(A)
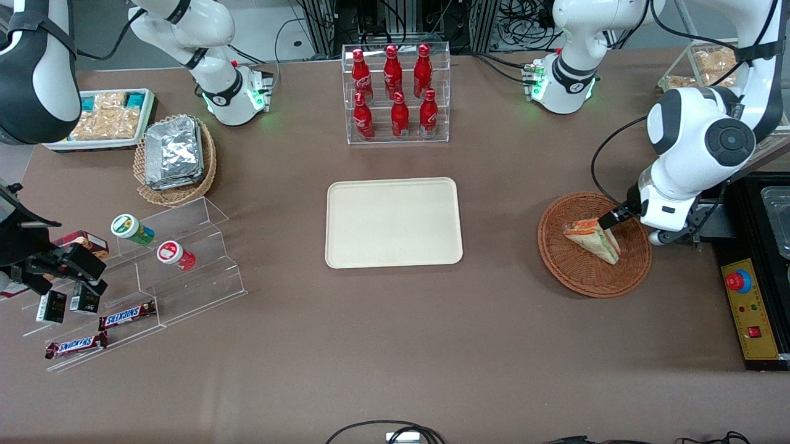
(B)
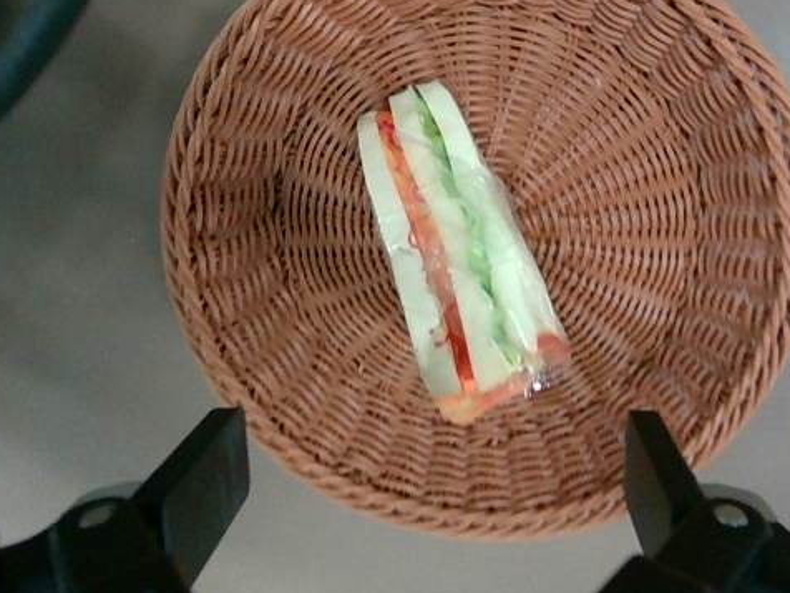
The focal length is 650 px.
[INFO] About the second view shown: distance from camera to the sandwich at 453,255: 25 centimetres
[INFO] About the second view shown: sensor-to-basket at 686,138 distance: 31 centimetres
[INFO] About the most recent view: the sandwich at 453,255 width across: 5 centimetres
